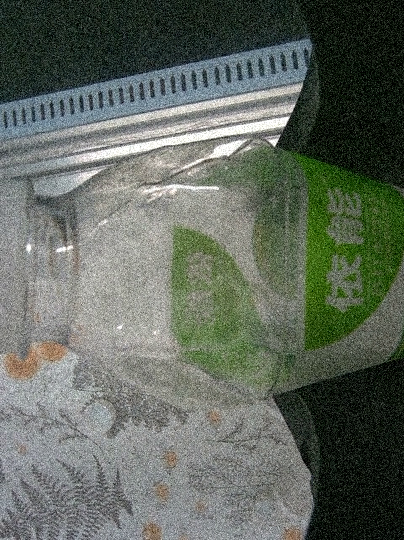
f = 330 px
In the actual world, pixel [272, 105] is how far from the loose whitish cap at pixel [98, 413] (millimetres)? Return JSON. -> {"value_mm": 351}
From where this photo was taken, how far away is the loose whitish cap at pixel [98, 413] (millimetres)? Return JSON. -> {"value_mm": 335}
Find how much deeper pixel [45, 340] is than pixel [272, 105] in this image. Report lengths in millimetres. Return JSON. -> {"value_mm": 50}
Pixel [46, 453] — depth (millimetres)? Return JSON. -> {"value_mm": 347}
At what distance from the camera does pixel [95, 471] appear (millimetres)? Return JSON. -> {"value_mm": 339}
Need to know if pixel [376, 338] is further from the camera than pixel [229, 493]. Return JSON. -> {"value": false}
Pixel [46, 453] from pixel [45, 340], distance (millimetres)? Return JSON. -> {"value_mm": 118}
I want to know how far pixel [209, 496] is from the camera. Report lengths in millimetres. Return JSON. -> {"value_mm": 323}
